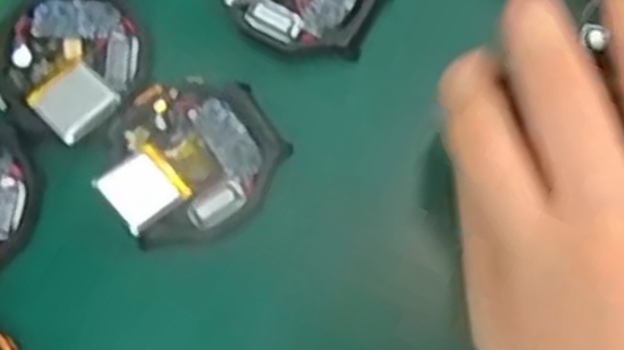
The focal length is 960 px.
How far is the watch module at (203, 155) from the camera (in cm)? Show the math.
Edges: (112, 159), (286, 159)
True size ≈ 5.2 cm
Size in pixels = 286 − 112 = 174 px
Distance from the camera = focal length × true size ÷ size in pixels = 960 × 5.2 ÷ 174 = 28.7 cm
